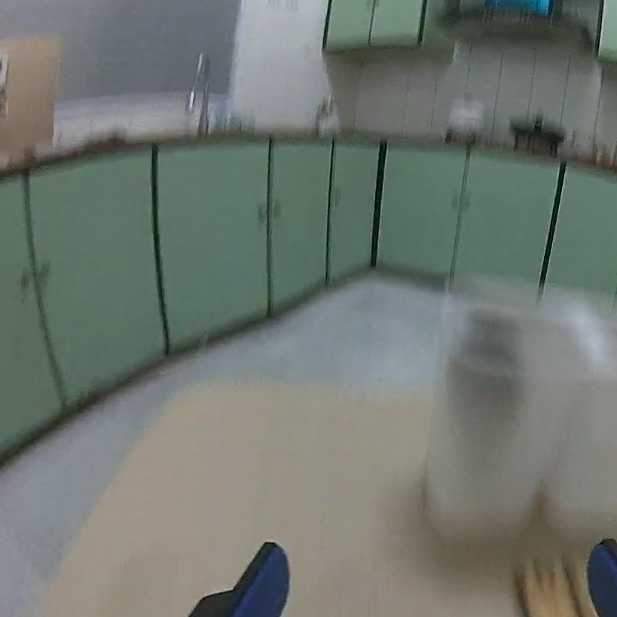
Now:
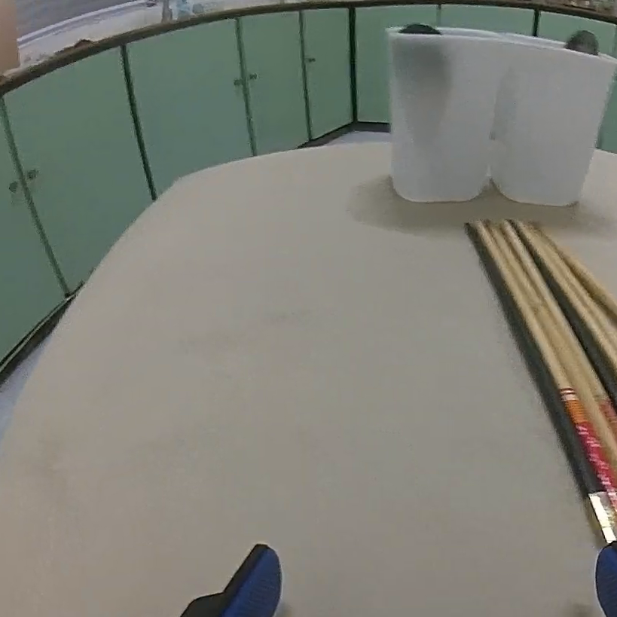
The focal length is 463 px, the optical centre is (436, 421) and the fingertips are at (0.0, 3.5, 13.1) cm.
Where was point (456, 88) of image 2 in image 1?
[518, 427]
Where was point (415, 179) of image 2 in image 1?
[458, 511]
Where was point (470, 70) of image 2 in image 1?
[535, 409]
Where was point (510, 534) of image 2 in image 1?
out of view
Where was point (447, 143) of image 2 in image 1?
[499, 482]
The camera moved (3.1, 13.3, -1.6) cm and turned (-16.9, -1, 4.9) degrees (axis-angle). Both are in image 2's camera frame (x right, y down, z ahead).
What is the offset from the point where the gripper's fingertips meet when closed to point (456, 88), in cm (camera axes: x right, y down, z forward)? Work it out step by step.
Match in image 1: (518, 427)
Lens distortion: too large to triangulate
Depth ≈ 22.4 cm
Right of the camera ≈ 1.2 cm
Down from the camera ≈ -19.9 cm
From the fingertips = (right, down, depth) - fingertips = (1.2, -19.9, 22.4) - (0.0, 3.5, 13.1) = (1.2, -23.4, 9.3) cm
Between the fingers? no
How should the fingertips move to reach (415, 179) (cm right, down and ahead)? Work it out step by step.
Match in image 1: (458, 511)
Lens distortion: too large to triangulate
Depth ≈ 28.0 cm
Right of the camera ≈ -1.4 cm
Down from the camera ≈ -16.2 cm
From the fingertips = (right, down, depth) - fingertips = (-1.4, -16.2, 28.0) - (0.0, 3.5, 13.1) = (-1.4, -19.7, 14.9) cm
Between the fingers? no
